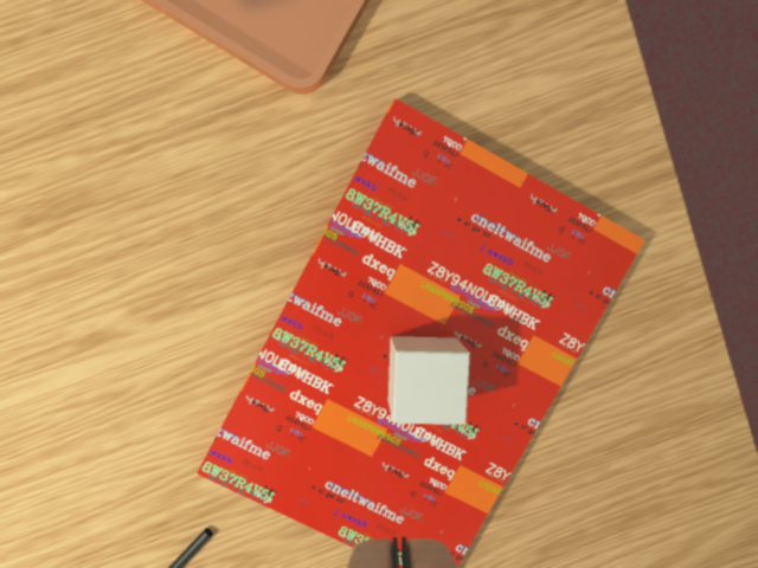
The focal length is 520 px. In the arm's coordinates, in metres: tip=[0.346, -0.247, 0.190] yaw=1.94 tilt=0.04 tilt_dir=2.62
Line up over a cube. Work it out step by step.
Cube: at (428, 380)
Where the gripper would land: (366, 331)
Offset right in the picture ~ 0.030 m
Offset up in the picture ~ -0.019 m
Picture right, in the arm's axes = (cos(yaw), sin(yaw)) = (cos(1.94), sin(1.94)) = (-0.361, 0.933)
Picture up, in the arm's axes = (-sin(yaw), cos(yaw)) = (-0.933, -0.361)
Move = offset right * picture right + offset up * picture up = 0.030 * (-0.361, 0.933) + (-0.019) * (-0.933, -0.361) = (0.007, 0.035) m
Goal = tip + move = (0.346, -0.247) + (0.007, 0.035) = (0.353, -0.212) m
Length of the move = sqrt(0.007**2 + 0.035**2) = 0.036 m
Lined up before the move (within 0.02 m)? 0.036 >= 0.02, so no
